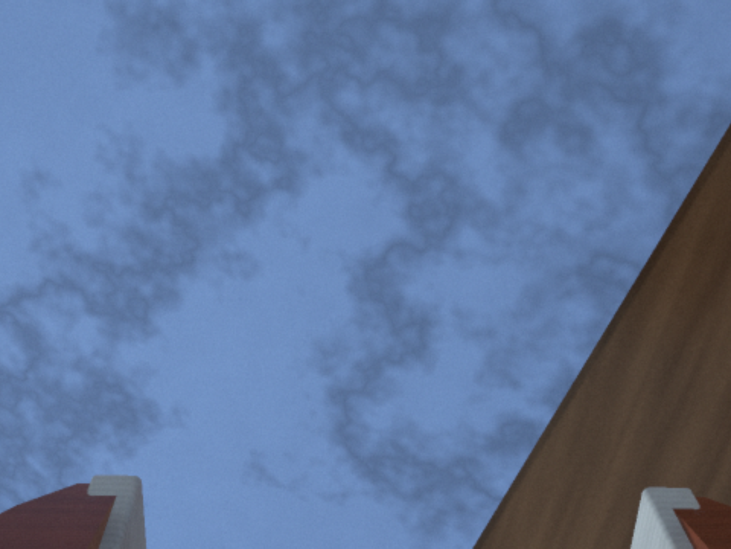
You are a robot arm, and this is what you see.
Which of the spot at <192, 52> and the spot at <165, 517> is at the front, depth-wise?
Comparing how far the spot at <192, 52> and the spot at <165, 517> are from the camera, the nearer is the spot at <192, 52>.
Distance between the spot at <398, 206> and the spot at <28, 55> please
Measured in 3D, the distance from the spot at <398, 206> to the spot at <28, 55> is 6.7 centimetres.
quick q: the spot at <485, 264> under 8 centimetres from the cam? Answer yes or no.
no
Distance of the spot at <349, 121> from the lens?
Relative to the camera, the spot at <349, 121> sits at a depth of 14.4 centimetres.
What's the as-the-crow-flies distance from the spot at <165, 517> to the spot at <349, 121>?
The distance separating the spot at <165, 517> and the spot at <349, 121> is roughly 9.8 centimetres.
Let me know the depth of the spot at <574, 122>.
In this image, the depth of the spot at <574, 122> is roughly 13.8 centimetres.
